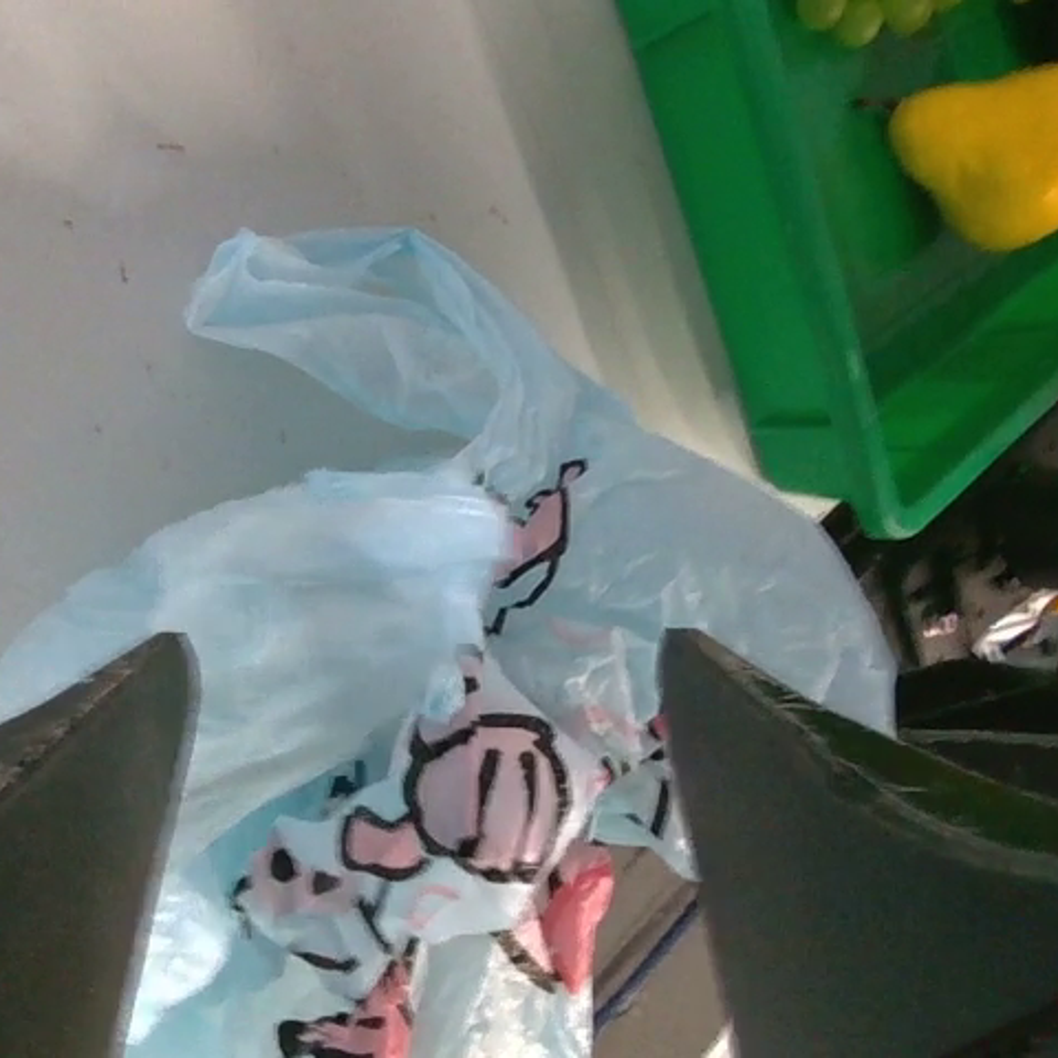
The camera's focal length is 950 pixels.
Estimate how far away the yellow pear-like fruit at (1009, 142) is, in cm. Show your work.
True span: about 6.9 cm
Opposite edges: (997, 81), (1029, 243)
Span in the image = sqrt((1029 - 997)^2 + (243 - 81)^2) = 165 px
Depth = focal length * true span / span in the image = 950 * 6.9 / 165 = 39.7 cm
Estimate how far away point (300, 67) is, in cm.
27.5
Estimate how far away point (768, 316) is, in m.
0.345
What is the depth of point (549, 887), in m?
0.198
